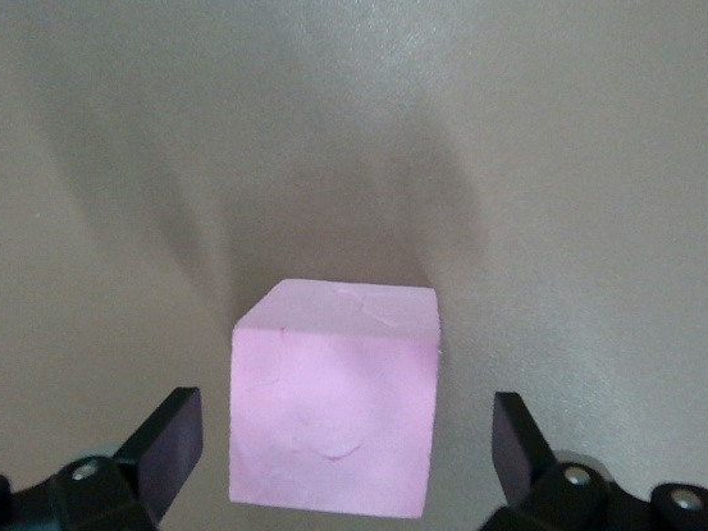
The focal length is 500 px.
sideways and vertical correction to aim the gripper at the pink block?
left: 0.4 cm and up: 1.7 cm
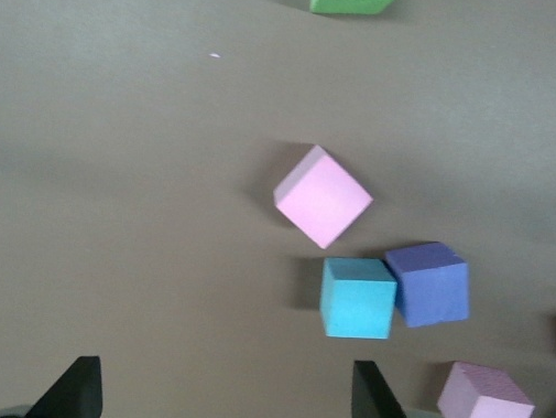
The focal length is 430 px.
sideways and vertical correction to aim the gripper at the pink matte cube at <320, 197>?
right: 6.8 cm and up: 6.3 cm
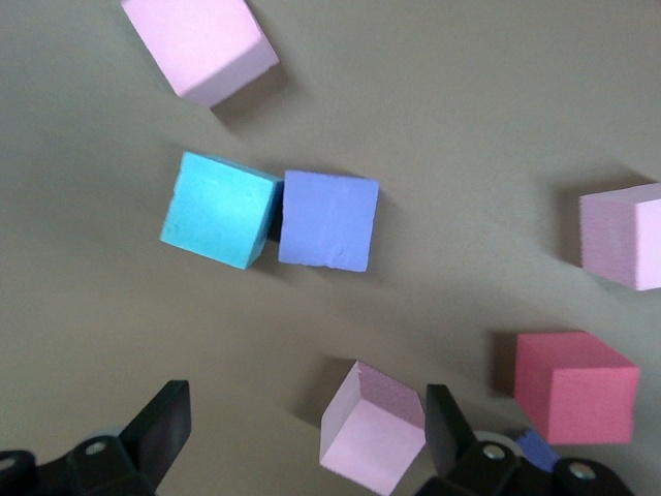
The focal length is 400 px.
sideways and vertical correction to aim the gripper at the purple block at <328, 211>?
right: 0.7 cm and up: 8.0 cm
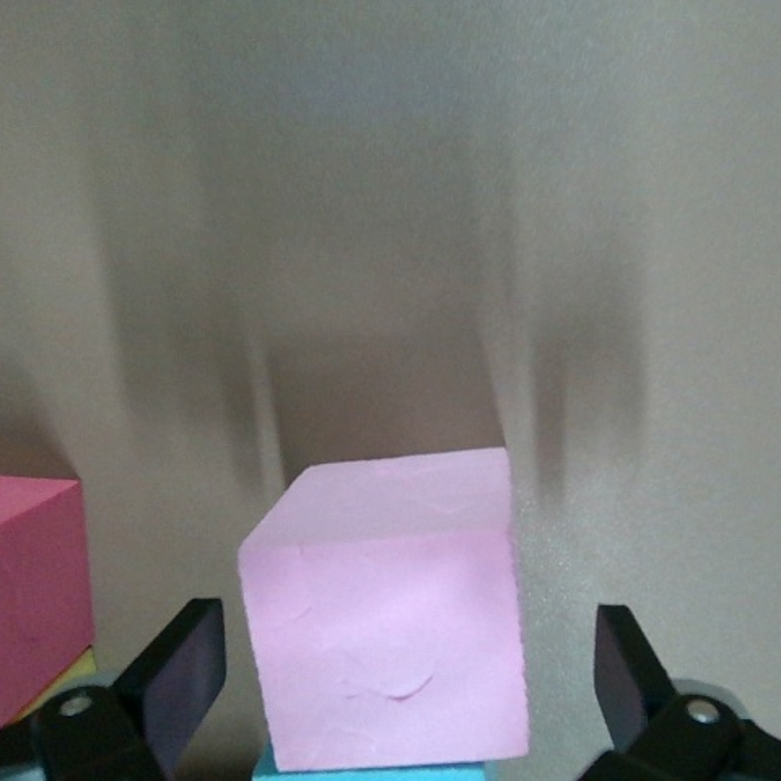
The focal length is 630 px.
sideways and vertical correction to aim the gripper at the pink block at <378, 568>?
left: 0.4 cm and up: 3.0 cm
